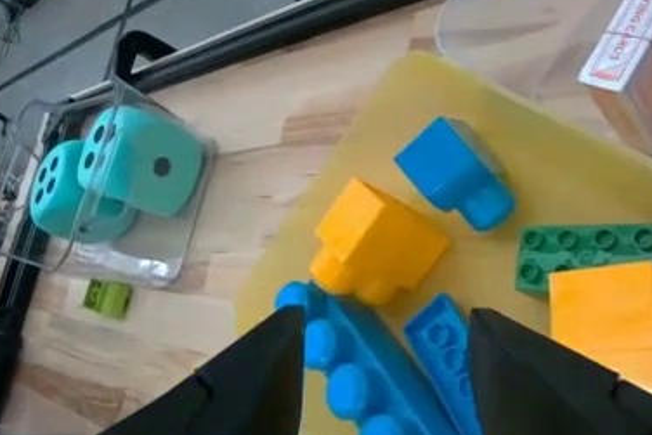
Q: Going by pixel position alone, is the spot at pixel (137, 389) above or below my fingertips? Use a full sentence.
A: In the picture, the spot at pixel (137, 389) is below the fingertips.
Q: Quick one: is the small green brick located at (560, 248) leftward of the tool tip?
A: No
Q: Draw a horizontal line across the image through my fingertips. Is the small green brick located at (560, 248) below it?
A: No.
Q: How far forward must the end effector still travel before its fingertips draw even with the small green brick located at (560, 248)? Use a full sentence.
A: Counting only the direction the gripper points, the small green brick located at (560, 248) is ahead of the jaw tips by 14.5cm.
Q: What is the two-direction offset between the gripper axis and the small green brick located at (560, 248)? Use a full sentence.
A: In the tool frame, pointing the fingers straight at the small green brick located at (560, 248) calls for a shift of 9.3cm to the right and 4.2cm down.
